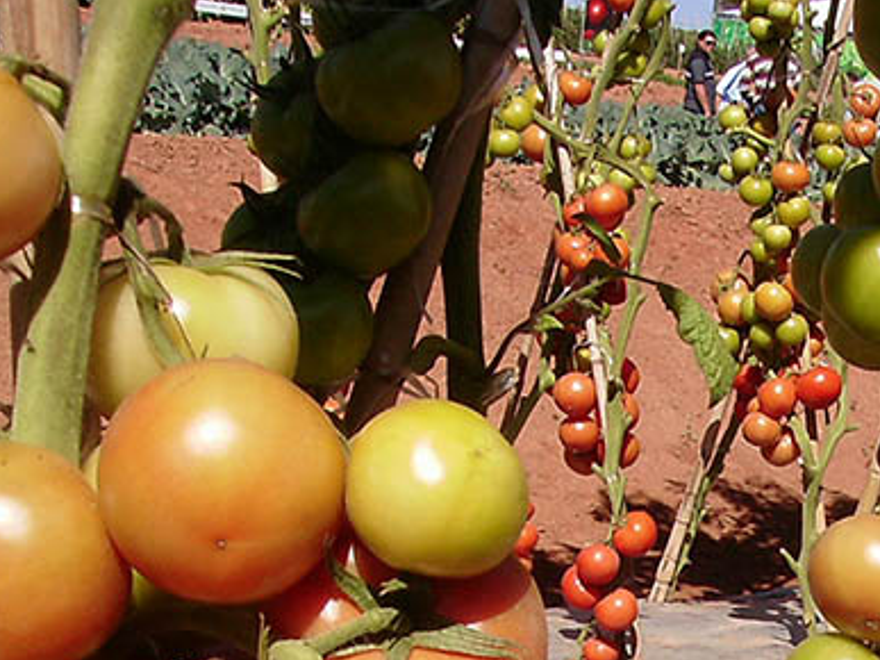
Would you mind estimating how wide the green tomato at pixel (435, 490) is?
[A] 37 millimetres [B] 55 millimetres [C] 83 millimetres
Answer: B
What's the overall length of the yellow-green tomato at pixel (189, 326)?
[A] 7 millimetres [B] 30 millimetres [C] 15 millimetres [D] 62 millimetres
Answer: D
